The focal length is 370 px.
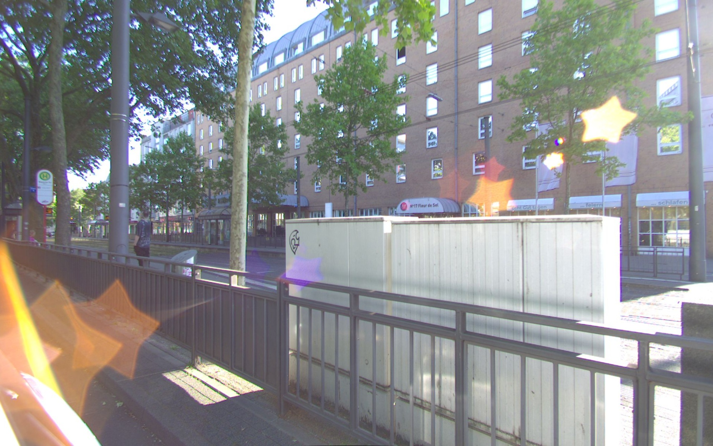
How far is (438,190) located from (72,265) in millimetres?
28248

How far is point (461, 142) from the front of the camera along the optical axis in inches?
1210

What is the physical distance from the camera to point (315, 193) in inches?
1702

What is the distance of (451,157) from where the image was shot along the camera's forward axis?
3132cm

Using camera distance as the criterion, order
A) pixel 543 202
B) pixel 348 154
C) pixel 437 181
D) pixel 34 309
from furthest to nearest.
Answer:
pixel 437 181 → pixel 543 202 → pixel 348 154 → pixel 34 309

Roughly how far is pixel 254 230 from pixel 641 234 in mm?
42930

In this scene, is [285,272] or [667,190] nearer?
[285,272]

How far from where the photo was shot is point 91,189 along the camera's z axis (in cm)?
6790

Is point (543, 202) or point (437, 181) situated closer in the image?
point (543, 202)

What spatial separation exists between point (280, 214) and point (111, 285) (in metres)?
43.2

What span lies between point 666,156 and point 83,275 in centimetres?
2842

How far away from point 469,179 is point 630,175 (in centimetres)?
1209

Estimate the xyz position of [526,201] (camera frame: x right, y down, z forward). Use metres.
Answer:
(12.81, -1.45, 27.02)

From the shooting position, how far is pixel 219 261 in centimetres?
2053

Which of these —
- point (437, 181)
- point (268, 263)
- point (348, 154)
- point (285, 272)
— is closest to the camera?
point (285, 272)

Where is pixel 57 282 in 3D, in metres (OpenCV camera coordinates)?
(-6.70, 1.34, 8.44)

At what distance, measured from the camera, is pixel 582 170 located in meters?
24.7

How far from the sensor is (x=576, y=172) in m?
25.0

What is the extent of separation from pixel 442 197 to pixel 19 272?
90.0ft

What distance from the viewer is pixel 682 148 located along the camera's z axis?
21.5m

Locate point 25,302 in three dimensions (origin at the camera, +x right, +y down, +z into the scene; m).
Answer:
(-6.24, 1.51, 7.11)

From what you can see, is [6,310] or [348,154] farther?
[348,154]

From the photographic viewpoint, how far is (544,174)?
2202 centimetres
